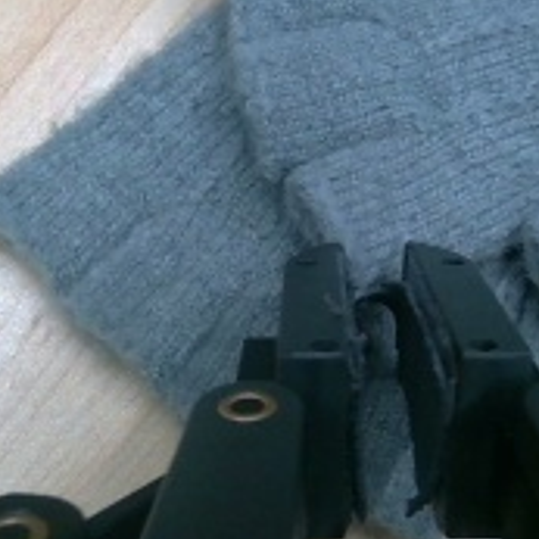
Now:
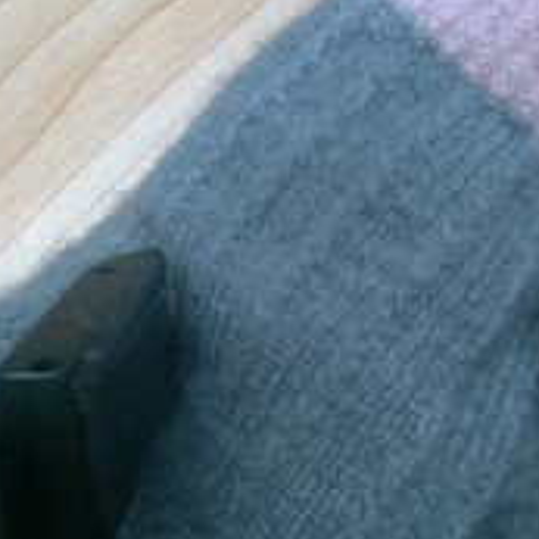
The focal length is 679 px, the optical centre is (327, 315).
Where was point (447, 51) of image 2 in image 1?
out of view
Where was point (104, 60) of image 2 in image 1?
out of view
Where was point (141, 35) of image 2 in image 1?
out of view
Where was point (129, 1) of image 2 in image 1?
out of view
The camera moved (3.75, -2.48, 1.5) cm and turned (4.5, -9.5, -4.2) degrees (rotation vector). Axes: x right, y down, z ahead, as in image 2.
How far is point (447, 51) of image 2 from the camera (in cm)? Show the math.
Match in image 1: out of view, so can't triangulate
Depth by eye ≈ 12.9 cm
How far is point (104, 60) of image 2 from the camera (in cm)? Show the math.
Match in image 1: out of view, so can't triangulate
Depth by eye ≈ 13.7 cm
